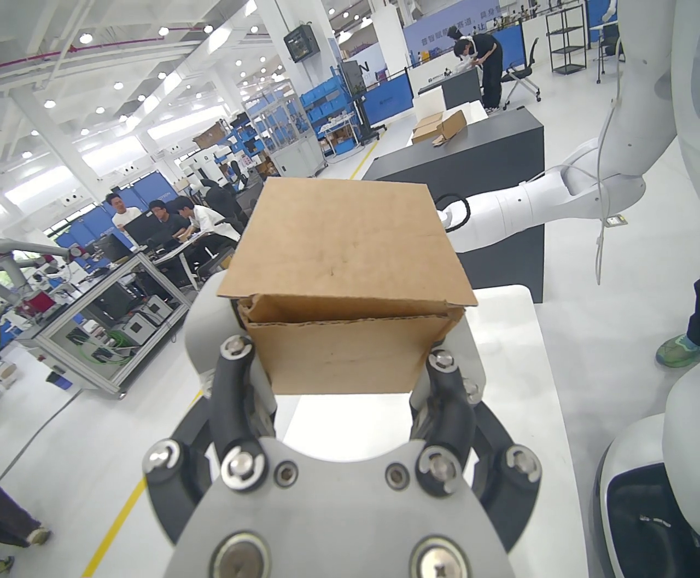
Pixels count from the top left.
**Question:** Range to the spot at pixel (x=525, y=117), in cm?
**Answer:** Approximately 99.3 centimetres

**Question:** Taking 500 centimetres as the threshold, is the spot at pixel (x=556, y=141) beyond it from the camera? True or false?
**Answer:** False

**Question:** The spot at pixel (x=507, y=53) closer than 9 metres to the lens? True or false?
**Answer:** True

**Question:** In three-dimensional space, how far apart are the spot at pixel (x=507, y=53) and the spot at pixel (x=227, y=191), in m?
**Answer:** Approximately 5.790 metres

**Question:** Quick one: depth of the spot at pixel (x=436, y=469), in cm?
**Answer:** Approximately 5.8 centimetres

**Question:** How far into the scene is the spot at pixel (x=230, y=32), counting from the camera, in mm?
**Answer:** Approximately 5710 millimetres

